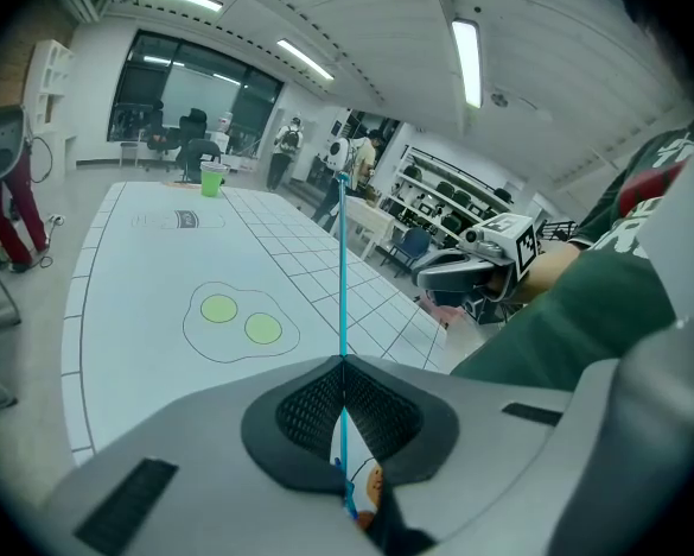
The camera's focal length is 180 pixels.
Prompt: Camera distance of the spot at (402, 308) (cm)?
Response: about 43 cm

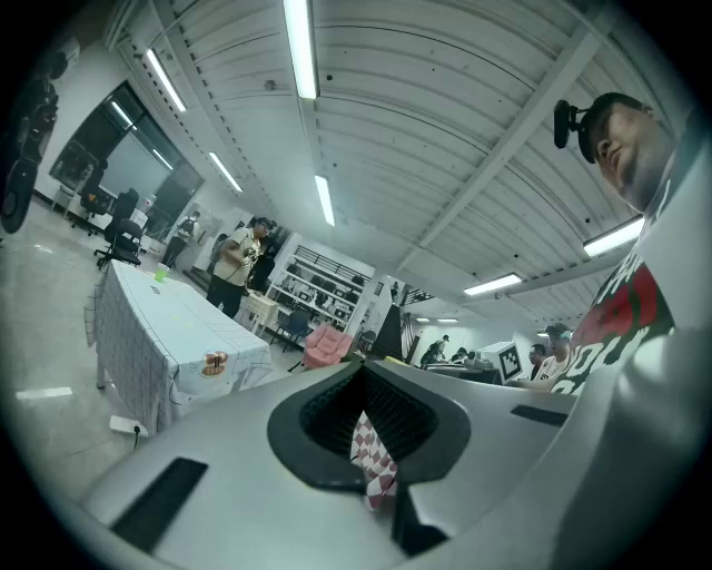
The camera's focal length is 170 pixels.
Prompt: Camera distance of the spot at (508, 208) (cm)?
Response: about 150 cm

